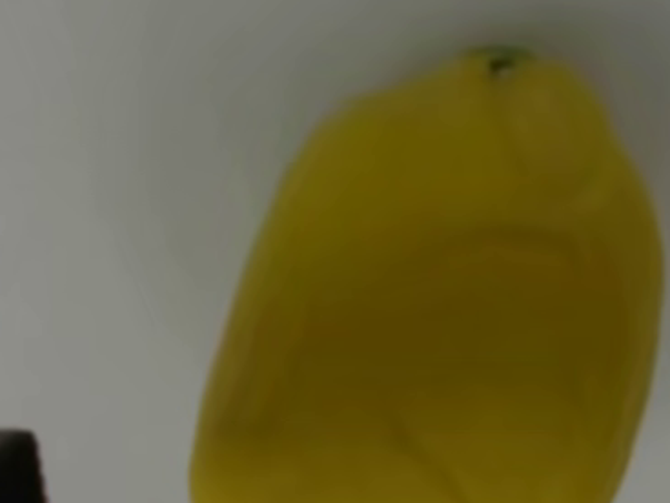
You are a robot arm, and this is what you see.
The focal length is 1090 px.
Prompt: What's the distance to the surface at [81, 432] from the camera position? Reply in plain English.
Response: Measured from the camera, the surface at [81, 432] is 0.212m away.

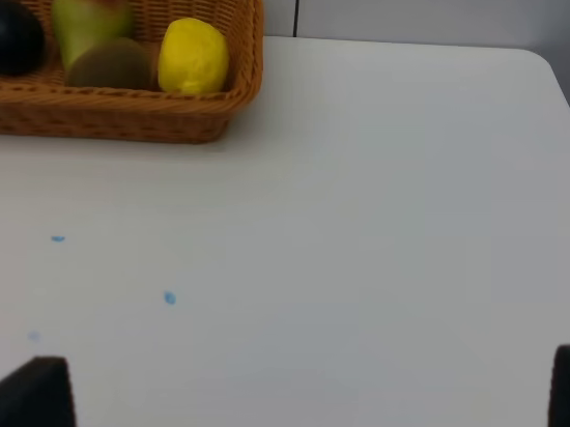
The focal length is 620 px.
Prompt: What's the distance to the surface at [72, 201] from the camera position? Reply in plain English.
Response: Measured from the camera, the surface at [72, 201] is 0.497m away.

